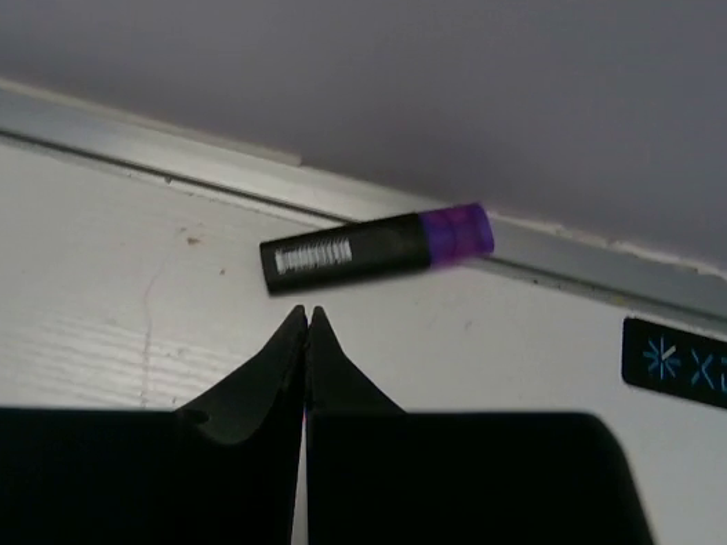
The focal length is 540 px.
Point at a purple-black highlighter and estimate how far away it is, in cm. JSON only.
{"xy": [414, 242], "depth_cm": 24.1}
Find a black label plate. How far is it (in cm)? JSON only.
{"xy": [665, 359], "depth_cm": 25.9}
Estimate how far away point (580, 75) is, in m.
0.19
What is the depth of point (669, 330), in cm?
26.4
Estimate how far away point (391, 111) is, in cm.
22.9
